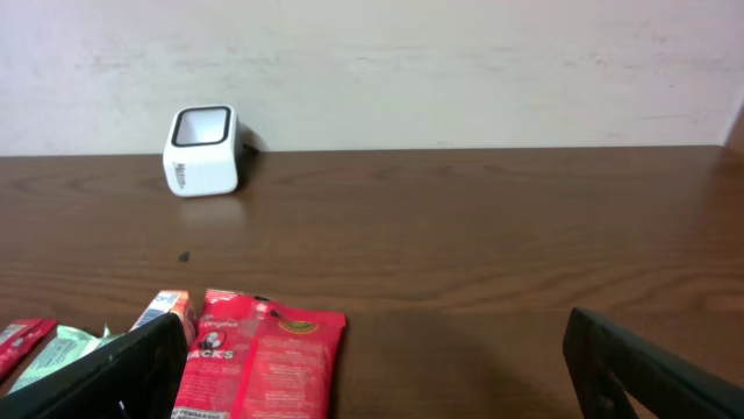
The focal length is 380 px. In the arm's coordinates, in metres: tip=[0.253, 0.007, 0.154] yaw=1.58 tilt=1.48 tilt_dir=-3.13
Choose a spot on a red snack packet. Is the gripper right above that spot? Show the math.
Red snack packet: pixel (262, 354)
Where the gripper would land: below the picture
Offset right in the picture ≈ -0.074 m
Offset up in the picture ≈ 0.098 m
Picture right, in the arm's axes = (cos(yaw), sin(yaw)) = (cos(1.58), sin(1.58)) = (-0.009, 1.000)
Picture up, in the arm's axes = (-sin(yaw), cos(yaw)) = (-1.000, -0.009)
Move = offset right * picture right + offset up * picture up = -0.074 * (-0.009, 1.000) + 0.098 * (-1.000, -0.009) = (-0.097, -0.075) m
Goal = tip + move = (0.253, 0.007) + (-0.097, -0.075) = (0.156, -0.068) m
Distance to move = sqrt((-0.097)^2 + (-0.075)^2) = 0.123 m
Lined up (within 0.02 m)? 0.123 >= 0.02, so no
